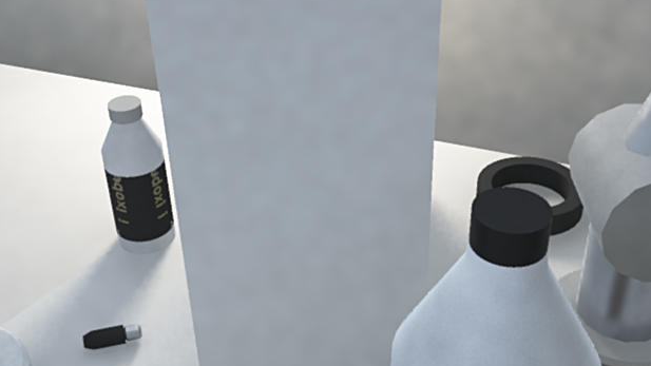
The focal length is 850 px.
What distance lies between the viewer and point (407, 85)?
0.489 meters

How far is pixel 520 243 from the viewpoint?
1.033ft

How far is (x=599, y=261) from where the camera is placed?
62.9 centimetres

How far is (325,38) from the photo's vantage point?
18.64 inches

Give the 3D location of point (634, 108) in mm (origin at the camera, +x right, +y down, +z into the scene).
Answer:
(223, -54, 623)

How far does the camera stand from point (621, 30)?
0.955 m

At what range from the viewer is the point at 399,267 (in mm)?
565

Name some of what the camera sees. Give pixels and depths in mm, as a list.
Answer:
- plug (111, 336): 695 mm
- bottle (136, 179): 756 mm

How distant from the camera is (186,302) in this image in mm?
747

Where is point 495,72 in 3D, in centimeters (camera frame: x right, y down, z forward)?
(20.6, -13.5, 104.0)

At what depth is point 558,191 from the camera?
868mm
